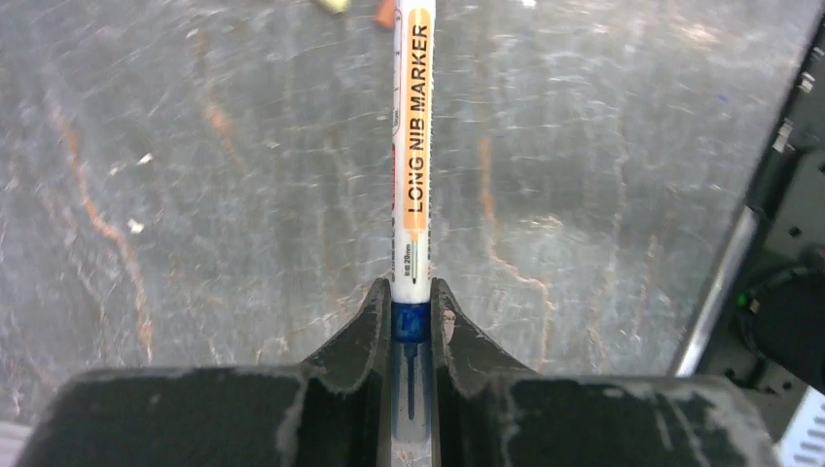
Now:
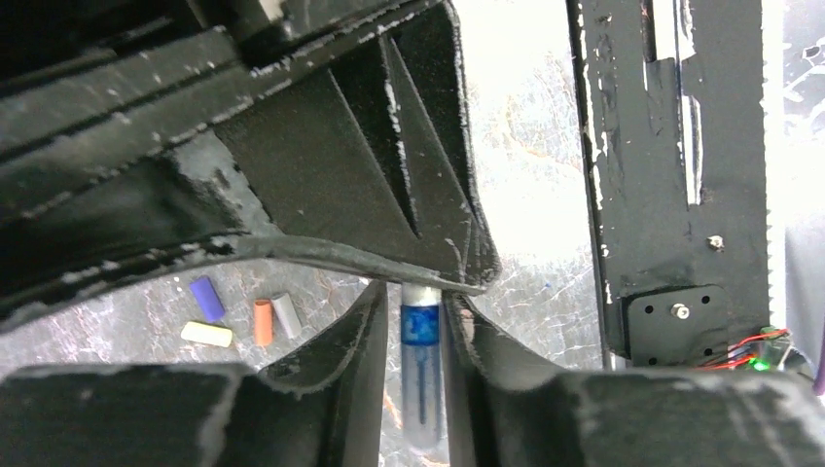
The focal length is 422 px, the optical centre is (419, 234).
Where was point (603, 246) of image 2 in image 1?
[806, 76]
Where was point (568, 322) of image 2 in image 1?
[721, 153]
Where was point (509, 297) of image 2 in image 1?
[675, 94]
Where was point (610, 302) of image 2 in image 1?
[779, 148]
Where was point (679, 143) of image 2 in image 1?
out of view
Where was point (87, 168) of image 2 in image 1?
out of view
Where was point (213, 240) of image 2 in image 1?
moved
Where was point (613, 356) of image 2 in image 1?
[746, 213]
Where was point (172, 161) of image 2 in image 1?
out of view
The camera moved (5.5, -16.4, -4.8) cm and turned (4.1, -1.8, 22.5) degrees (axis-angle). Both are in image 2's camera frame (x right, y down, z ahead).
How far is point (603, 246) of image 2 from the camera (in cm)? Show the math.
In image 1: (806, 76)
Lens distortion: small
Without the rotation = (806, 76) rotated by (-4.1, 1.8, -22.5) degrees = (732, -30)
Shift in y = -30 - 246 = -276 px
Pixels from centre = -30 - 234 = -264 px
Depth = (focal length × move down - pixels from centre × move ahead) / shift = (422 × (-16.4) - (-264) × (-4.8)) / (-276) = (-6920.8 - 1267.2) / (-276) = -8188 / (-276) = 29.7 cm
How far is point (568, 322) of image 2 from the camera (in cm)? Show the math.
In image 1: (721, 153)
Lens distortion: small
Without the rotation = (721, 153) rotated by (-4.1, 1.8, -22.5) degrees = (686, 70)
Shift in y = 70 - 322 = -252 px
Pixels from centre = 70 - 234 = -164 px
Depth = (focal length × move down - pixels from centre × move ahead) / shift = (422 × (-16.4) - (-164) × (-4.8)) / (-252) = (-6920.8 - 787.2) / (-252) = -7708 / (-252) = 30.6 cm
